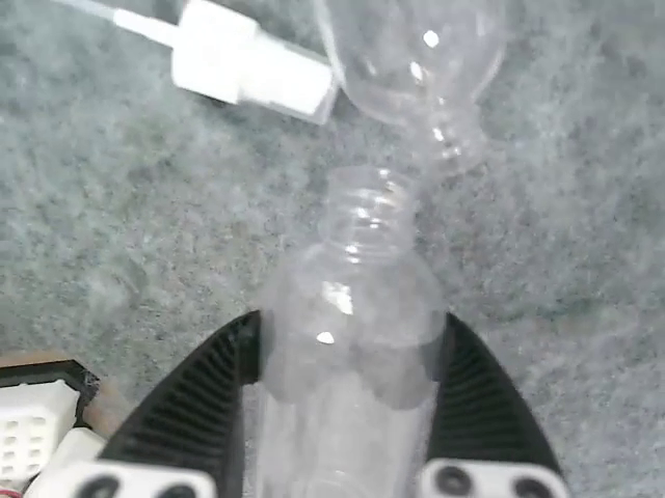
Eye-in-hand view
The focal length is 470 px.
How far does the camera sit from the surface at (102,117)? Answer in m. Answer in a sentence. That's 0.148 m.
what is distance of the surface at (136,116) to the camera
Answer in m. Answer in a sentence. I'd estimate 0.148 m.
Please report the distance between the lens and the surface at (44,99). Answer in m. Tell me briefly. Roughly 0.146 m.
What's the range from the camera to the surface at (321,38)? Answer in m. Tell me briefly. About 0.140 m from the camera.
